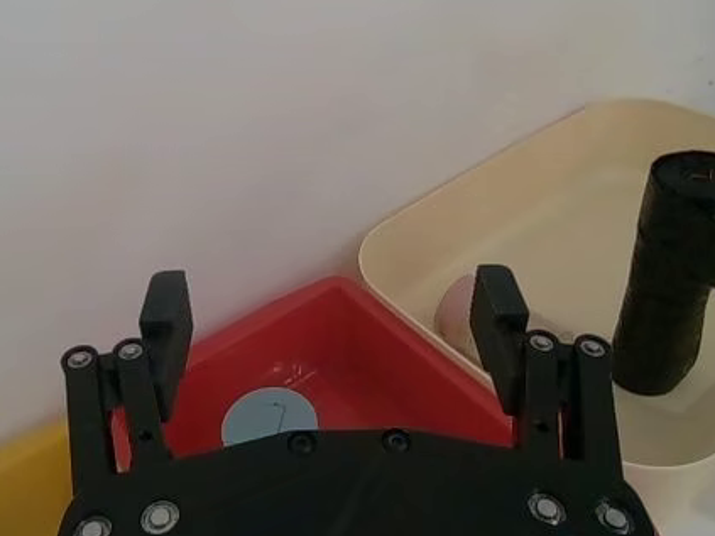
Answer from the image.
Input: What's the distance to point (316,117) from the camera position, in inches?
Output: 16.2 inches
Input: From the camera's viewpoint, is point (475,401) closer in than point (516,154)? Write 1 for yes and 0 for no.
Output: 1
Input: Give me the range from the camera to point (550,137). Measure in inches.
Output: 23.5 inches
Input: How far is point (218,438) from point (516,154), in inches?
Output: 13.5 inches
Input: Work out how far point (252,349) is from the camera's viewpoint. Measure in inches.
Output: 16.9 inches
Input: Between point (252,349) and point (475,401), how far is it, in inches?
Output: 5.7 inches
